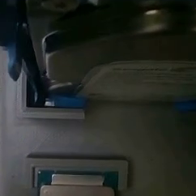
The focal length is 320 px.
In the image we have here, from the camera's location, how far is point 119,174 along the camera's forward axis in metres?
0.181

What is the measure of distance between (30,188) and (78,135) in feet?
0.140

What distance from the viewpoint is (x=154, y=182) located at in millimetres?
193

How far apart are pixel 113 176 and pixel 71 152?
0.028 metres

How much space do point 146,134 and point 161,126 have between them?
0.010m

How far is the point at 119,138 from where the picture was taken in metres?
0.191

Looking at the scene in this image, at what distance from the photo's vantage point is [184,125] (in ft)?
0.647

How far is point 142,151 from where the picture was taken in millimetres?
193

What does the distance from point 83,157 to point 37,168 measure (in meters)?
0.029

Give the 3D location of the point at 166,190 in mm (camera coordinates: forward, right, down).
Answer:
(194, 41, 56)

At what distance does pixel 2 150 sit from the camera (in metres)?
0.182

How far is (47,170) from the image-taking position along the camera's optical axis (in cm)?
17.7

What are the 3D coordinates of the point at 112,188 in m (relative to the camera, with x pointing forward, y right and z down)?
(0.179, 0.008, 0.051)

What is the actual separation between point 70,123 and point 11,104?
0.037m

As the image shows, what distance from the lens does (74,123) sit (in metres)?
0.188

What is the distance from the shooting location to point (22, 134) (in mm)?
183

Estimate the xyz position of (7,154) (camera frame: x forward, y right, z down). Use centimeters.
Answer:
(18.2, -5.4, 3.3)
